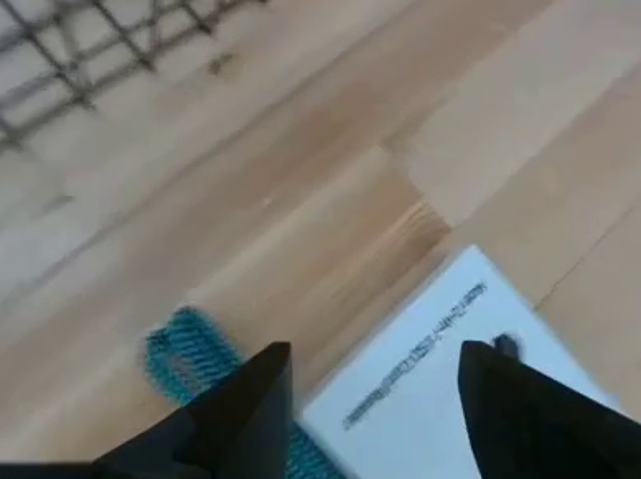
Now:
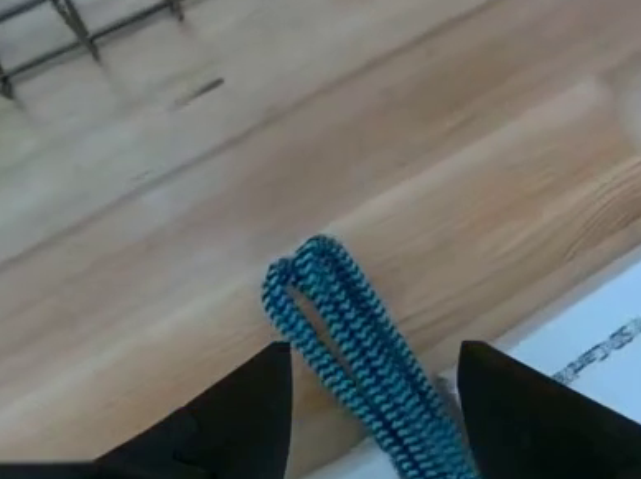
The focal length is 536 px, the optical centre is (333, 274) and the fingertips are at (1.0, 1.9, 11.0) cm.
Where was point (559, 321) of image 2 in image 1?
[374, 347]
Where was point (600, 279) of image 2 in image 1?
[404, 304]
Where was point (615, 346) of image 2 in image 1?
[416, 358]
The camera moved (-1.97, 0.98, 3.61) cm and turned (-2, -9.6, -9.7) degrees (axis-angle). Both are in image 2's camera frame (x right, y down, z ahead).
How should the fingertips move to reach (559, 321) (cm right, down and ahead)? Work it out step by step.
Same point in image 1: (374, 347)
Lens distortion: small
Without the rotation = (374, 347) rotated by (2, 9.6, 9.7) degrees = (454, 343)
Parallax in x = 454 - 559 = -105 px
Pixels from centre = 454 - 333 = 121 px
Depth = (focal length * move right - pixels from centre * move ahead) / parallax = (536 * (-1.97) - 121 * 3.61) / (-105) = (-1055.92 - 436.81) / (-105) = -1492.73 / (-105) = 14.2 cm
Right of the camera = (x - centre x) * depth / focal length = (559 - 333) * 14.2 / 536 = 6.0 cm
Down from the camera = (y - centre y) * depth / focal length = (321 - 274) * 14.2 / 536 = 1.2 cm
Offset = (right, down, depth) - fingertips = (6.0, 1.2, 14.2) - (1.0, 1.9, 11.0) = (5.0, -0.7, 3.2) cm
If I closed now, would that point be between the fingertips? no
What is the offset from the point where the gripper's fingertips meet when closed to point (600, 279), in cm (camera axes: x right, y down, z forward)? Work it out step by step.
Same point in image 1: (404, 304)
Lens distortion: small
Without the rotation = (404, 304) rotated by (2, 9.6, 9.7) degrees = (493, 306)
Parallax in x = 493 - 600 = -107 px
Pixels from centre = 493 - 333 = 160 px
Depth = (focal length * move right - pixels from centre * move ahead) / parallax = (536 * (-1.97) - 160 * 3.61) / (-107) = (-1055.92 - 577.6) / (-107) = -1633.52 / (-107) = 15.3 cm
Right of the camera = (x - centre x) * depth / focal length = (600 - 333) * 15.3 / 536 = 7.6 cm
Down from the camera = (y - centre y) * depth / focal length = (279 - 274) * 15.3 / 536 = 0.1 cm
Offset = (right, down, depth) - fingertips = (7.6, 0.1, 15.3) - (1.0, 1.9, 11.0) = (6.6, -1.8, 4.3) cm
If I closed now, would that point be between the fingertips? no
